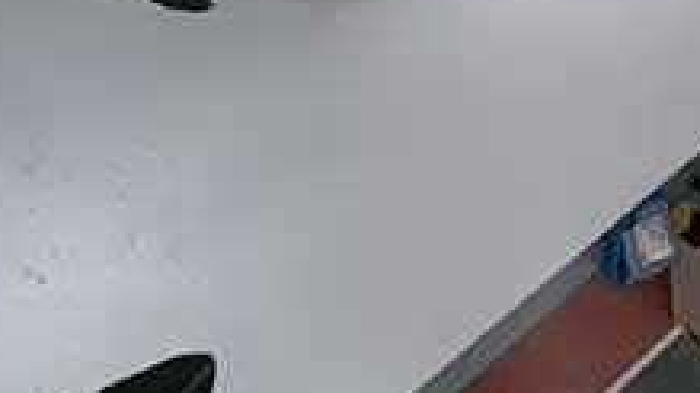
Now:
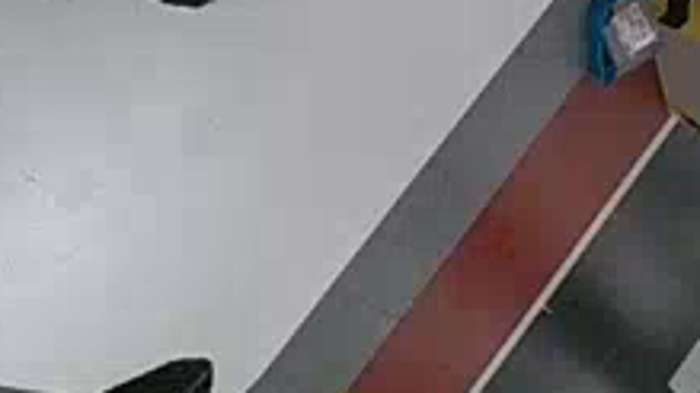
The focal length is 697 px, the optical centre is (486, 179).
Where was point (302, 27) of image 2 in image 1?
[323, 284]
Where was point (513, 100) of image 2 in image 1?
hidden
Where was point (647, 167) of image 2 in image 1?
[643, 372]
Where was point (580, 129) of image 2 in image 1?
[583, 322]
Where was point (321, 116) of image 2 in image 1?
[319, 355]
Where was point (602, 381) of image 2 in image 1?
out of view
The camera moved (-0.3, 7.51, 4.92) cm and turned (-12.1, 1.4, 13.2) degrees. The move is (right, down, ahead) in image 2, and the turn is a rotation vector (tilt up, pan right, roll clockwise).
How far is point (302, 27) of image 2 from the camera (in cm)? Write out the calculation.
Match in image 1: (323, 284)
Lens distortion: small
With the camera's turn undone = (323, 284) rotated by (12.1, -1.4, -13.2) degrees = (319, 173)
Shift in y = 173 - 27 = 146 px
Pixels from centre = 173 - 179 = -6 px
Depth = (focal length * move down - pixels from centre * move ahead) / shift = (697 * 7.51 - (-6) * 4.92) / 146 = (5234.47 - (-29.52)) / 146 = 5263.99 / 146 = 36.1 cm
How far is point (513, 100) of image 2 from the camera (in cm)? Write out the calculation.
Match in image 1: hidden, so can't triangulate
Depth by eye ≈ 203.3 cm
